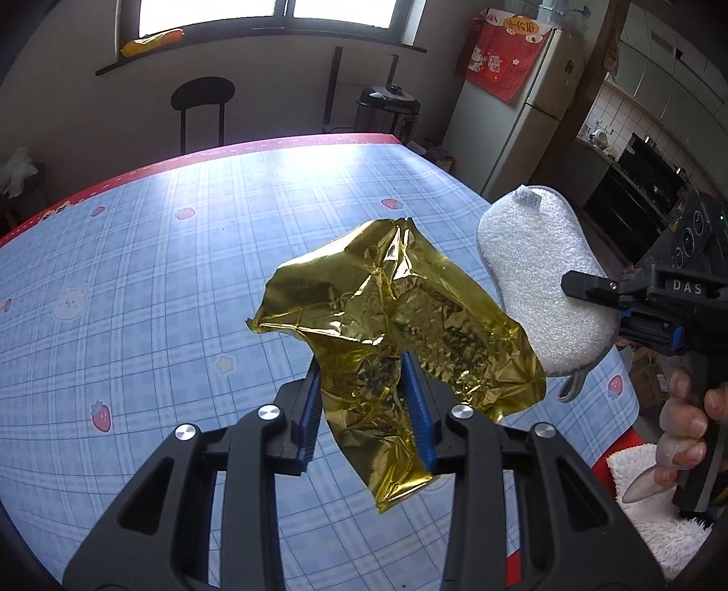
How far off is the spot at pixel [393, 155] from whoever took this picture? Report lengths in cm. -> around 44.9 centimetres
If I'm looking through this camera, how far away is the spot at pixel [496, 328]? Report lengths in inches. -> around 4.7 inches
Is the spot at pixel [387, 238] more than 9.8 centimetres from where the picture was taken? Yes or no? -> yes
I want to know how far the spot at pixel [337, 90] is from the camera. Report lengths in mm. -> around 1108 millimetres
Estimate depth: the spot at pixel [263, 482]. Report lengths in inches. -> around 2.0 inches
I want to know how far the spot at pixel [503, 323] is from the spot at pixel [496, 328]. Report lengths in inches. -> around 0.2 inches
